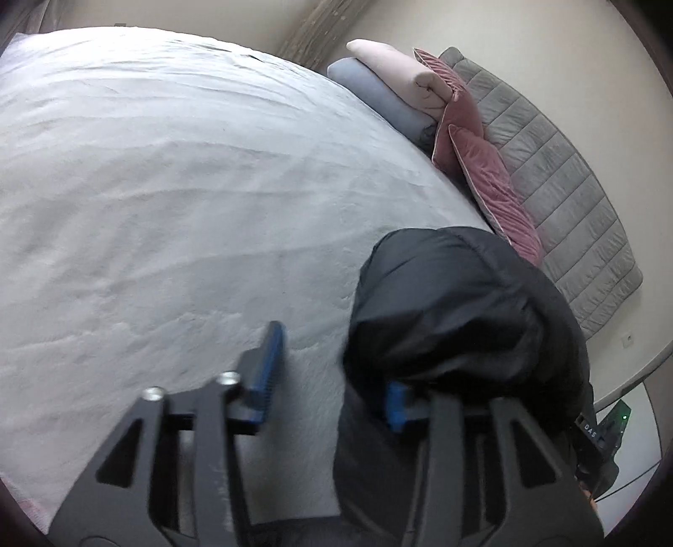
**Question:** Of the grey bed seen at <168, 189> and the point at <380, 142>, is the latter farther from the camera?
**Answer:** yes

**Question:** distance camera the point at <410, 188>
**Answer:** approximately 47.9cm

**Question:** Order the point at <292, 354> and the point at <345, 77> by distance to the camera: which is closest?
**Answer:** the point at <292, 354>

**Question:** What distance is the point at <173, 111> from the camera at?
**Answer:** approximately 21.9cm

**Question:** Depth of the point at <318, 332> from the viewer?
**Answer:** approximately 16.1cm

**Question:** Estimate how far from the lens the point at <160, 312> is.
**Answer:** approximately 11.2cm

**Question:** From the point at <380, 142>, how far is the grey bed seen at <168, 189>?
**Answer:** approximately 56.5cm

